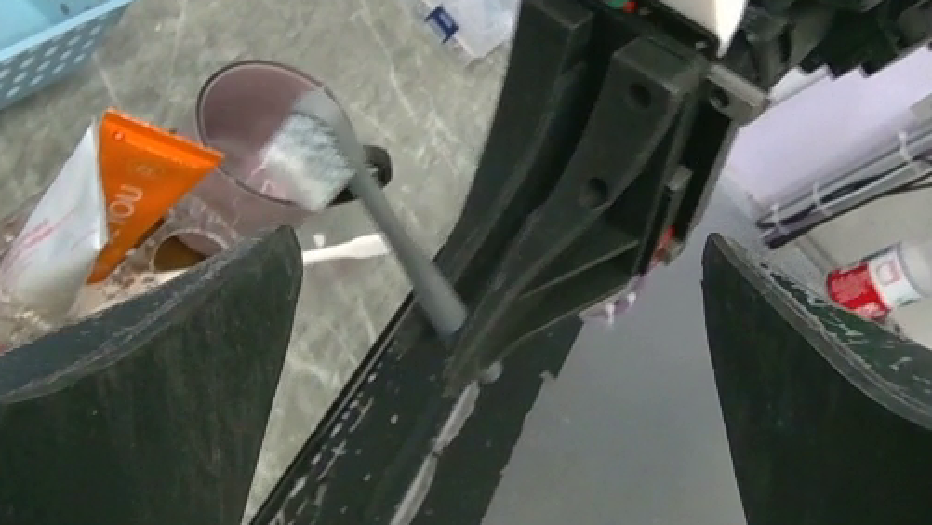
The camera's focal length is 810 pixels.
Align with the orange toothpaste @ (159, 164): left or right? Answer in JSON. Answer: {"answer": "left"}
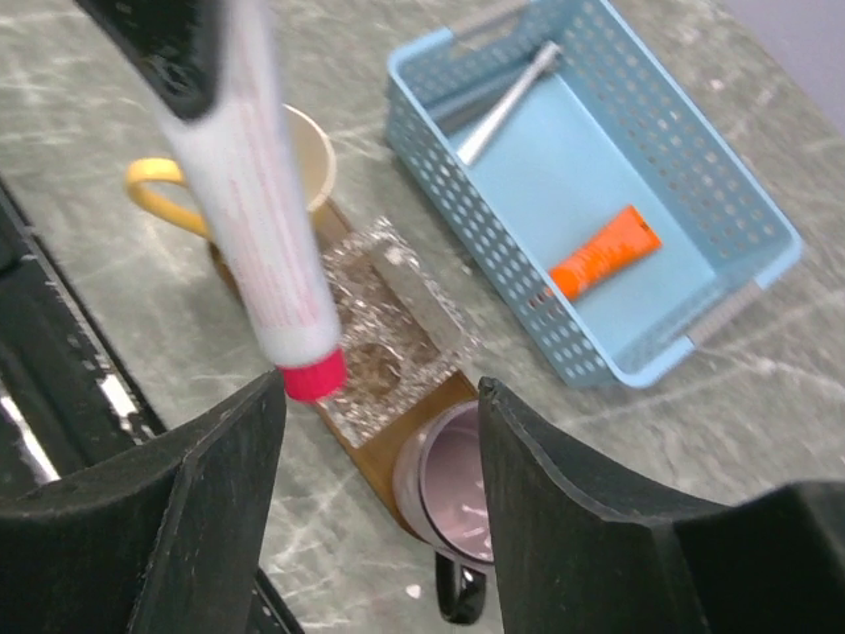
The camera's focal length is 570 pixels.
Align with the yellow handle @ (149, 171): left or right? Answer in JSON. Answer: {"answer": "left"}
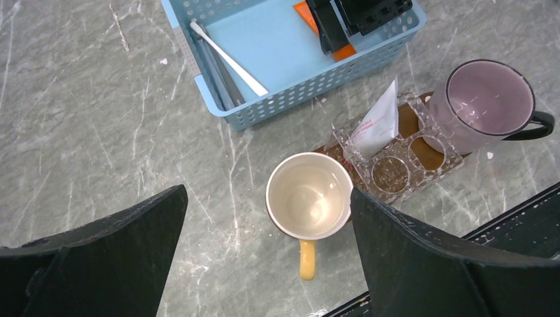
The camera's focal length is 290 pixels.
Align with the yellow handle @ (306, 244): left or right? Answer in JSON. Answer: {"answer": "right"}
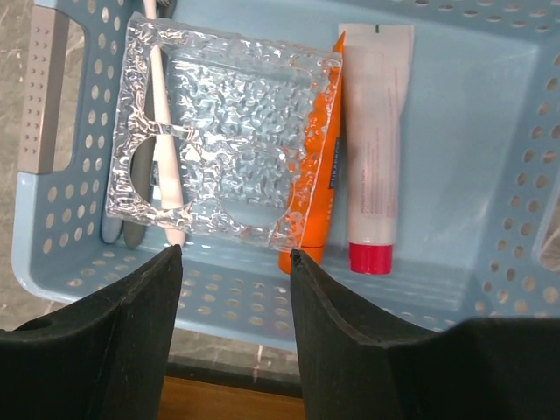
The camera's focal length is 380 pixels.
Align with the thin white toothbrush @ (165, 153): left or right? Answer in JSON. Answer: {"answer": "left"}
